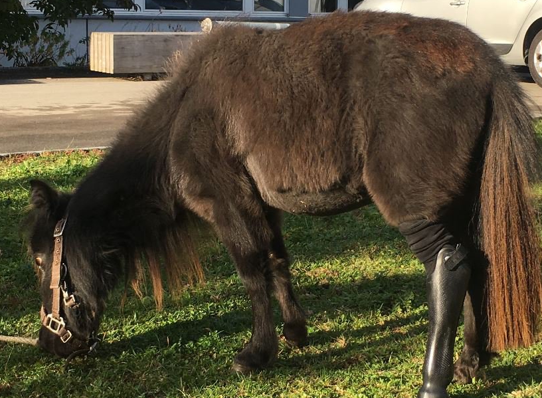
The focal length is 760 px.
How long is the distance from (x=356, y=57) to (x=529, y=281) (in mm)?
1316

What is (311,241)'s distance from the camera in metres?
5.94

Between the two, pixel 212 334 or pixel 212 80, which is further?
pixel 212 334

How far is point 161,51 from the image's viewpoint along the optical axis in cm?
1411

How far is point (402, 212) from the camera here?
335cm

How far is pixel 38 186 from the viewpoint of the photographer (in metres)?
3.78

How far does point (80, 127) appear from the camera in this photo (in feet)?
30.8

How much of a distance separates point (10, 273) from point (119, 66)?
9409 millimetres

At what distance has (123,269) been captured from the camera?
13.3 ft

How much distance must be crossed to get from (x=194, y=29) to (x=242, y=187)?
51.8ft

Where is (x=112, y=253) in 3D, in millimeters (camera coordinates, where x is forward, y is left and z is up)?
(3908, 824, -283)

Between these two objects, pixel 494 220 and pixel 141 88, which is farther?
pixel 141 88

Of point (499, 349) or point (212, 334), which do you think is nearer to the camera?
point (499, 349)

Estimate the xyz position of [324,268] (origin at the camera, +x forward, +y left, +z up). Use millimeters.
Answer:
(5410, -381, -493)

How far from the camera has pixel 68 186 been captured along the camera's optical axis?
21.8 ft

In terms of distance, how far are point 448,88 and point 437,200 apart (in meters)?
0.49

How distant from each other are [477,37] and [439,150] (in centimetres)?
63

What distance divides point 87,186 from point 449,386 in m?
2.10

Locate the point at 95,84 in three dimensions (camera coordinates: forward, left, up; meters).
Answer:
(13.64, 3.19, 2.07)

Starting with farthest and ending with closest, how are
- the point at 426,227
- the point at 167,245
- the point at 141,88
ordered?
the point at 141,88, the point at 167,245, the point at 426,227

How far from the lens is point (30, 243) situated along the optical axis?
3.92m

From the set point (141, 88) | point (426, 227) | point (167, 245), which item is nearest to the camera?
point (426, 227)

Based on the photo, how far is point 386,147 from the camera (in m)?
3.30
